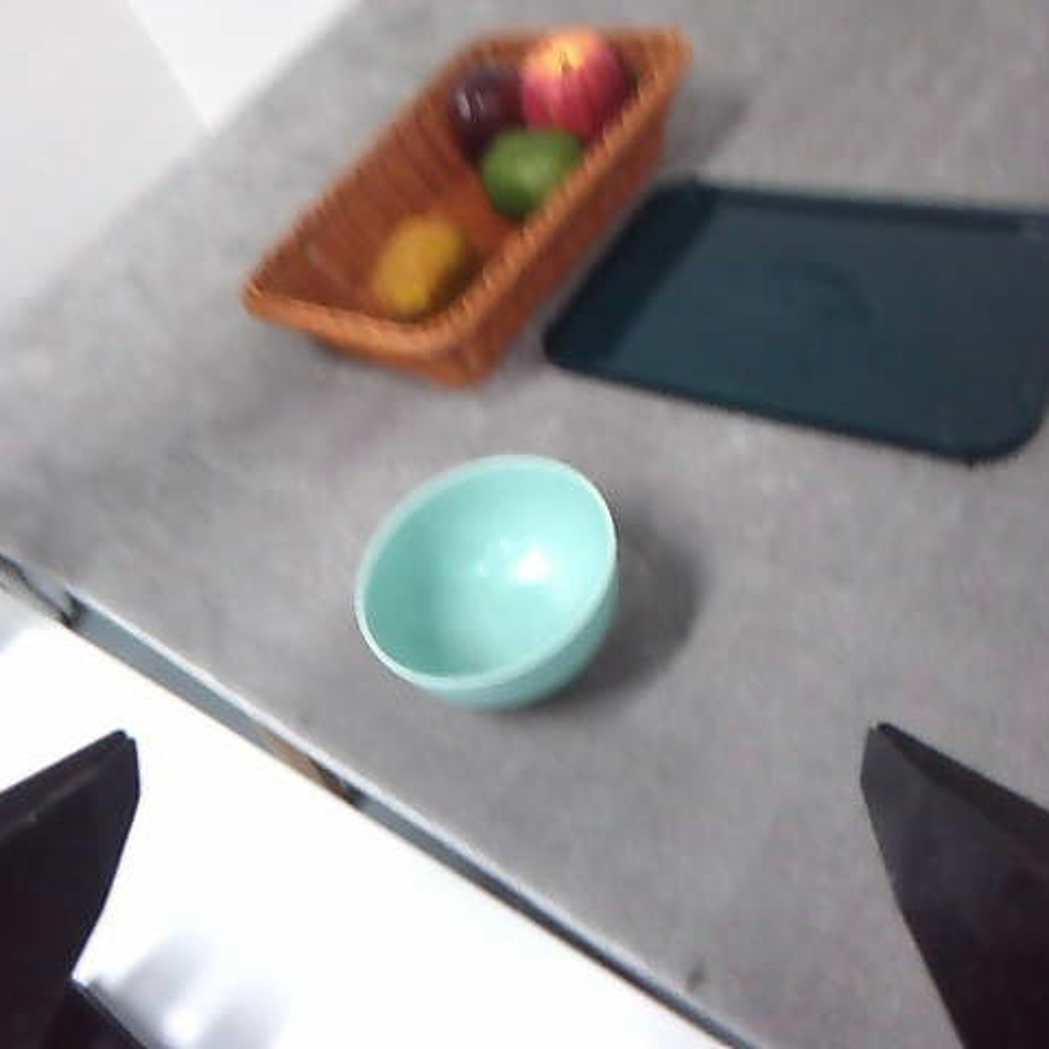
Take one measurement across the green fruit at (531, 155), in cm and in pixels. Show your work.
True size ≈ 5.7 cm
Edges: (489, 198), (556, 131)
Size in the image = sqrt((556 - 489)^2 + (198 - 131)^2) = 95 px
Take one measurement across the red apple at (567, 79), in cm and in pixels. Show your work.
True size ≈ 7.0 cm
Edges: (523, 66), (626, 97)
Size in the image = sqrt((626 - 523)^2 + (97 - 66)^2) = 108 px
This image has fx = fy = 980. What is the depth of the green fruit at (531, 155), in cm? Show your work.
Distance from the camera = focal length * true size / size in the image = 980 * 5.7 / 95 = 58.8 cm
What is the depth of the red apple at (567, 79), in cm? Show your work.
Distance from the camera = focal length * true size / size in the image = 980 * 7.0 / 108 = 63.5 cm
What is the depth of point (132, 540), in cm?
61.3
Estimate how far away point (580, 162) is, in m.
0.612
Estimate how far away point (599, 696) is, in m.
0.435
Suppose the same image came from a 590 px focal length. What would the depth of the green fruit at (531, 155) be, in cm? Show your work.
Distance from the camera = focal length * true size / size in the image = 590 * 5.7 / 95 = 35.4 cm
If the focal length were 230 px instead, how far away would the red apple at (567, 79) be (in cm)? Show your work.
Distance from the camera = focal length * true size / size in the image = 230 * 7.0 / 108 = 14.9 cm
